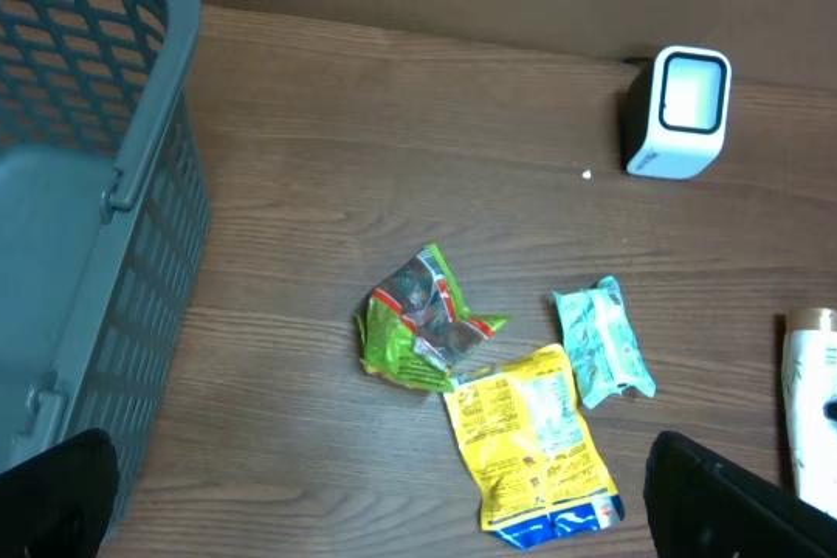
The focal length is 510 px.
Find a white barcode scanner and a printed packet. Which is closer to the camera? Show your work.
White barcode scanner: pixel (676, 101), depth ≈ 54.7 cm
Printed packet: pixel (422, 330), depth ≈ 47.3 cm
Comparison: 47.3 < 54.7
Answer: printed packet
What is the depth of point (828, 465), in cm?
48.7
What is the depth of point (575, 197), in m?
0.585
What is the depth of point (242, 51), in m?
0.599
